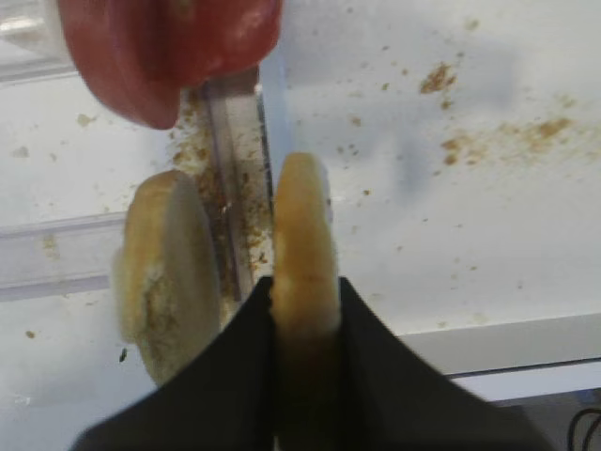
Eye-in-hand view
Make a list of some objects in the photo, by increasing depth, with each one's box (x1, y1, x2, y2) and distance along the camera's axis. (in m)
- bread piece: [271, 153, 341, 451], 0.091 m
- shiny red object: [58, 0, 282, 129], 0.140 m
- bread piece: [114, 171, 220, 384], 0.144 m

